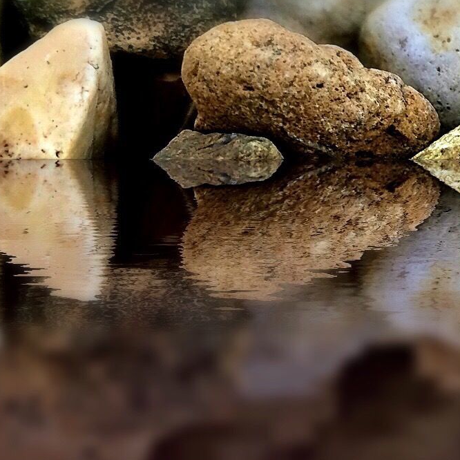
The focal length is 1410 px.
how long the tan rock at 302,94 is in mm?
59
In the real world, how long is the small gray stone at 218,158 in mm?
29
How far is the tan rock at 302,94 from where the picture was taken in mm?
316
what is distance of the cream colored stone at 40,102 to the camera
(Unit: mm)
325
